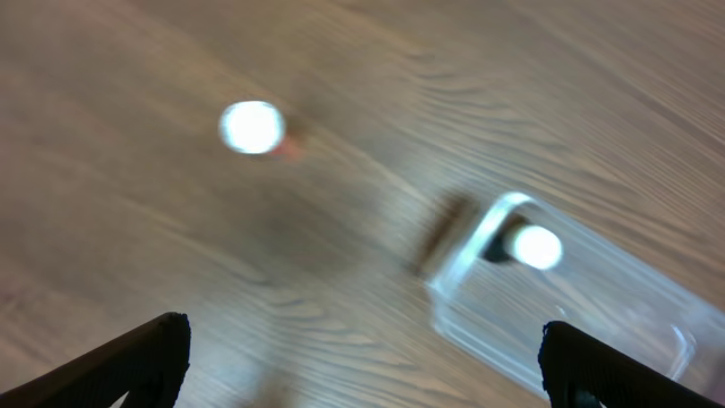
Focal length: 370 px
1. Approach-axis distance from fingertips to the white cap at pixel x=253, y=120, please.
16.4 centimeters
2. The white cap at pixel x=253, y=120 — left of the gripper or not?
Yes
